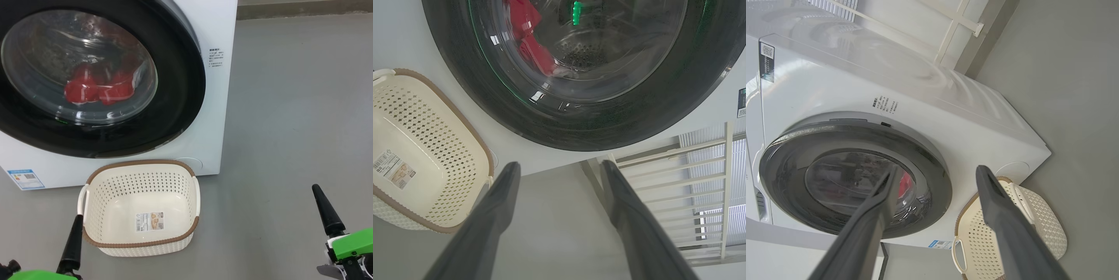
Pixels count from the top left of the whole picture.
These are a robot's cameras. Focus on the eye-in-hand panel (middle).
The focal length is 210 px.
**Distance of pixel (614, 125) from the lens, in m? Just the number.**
0.411

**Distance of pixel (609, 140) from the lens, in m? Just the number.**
0.424

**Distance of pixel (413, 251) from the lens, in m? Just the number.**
0.423

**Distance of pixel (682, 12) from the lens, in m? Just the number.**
0.314

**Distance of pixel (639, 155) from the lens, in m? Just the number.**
1.801

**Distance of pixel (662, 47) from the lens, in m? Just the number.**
0.359

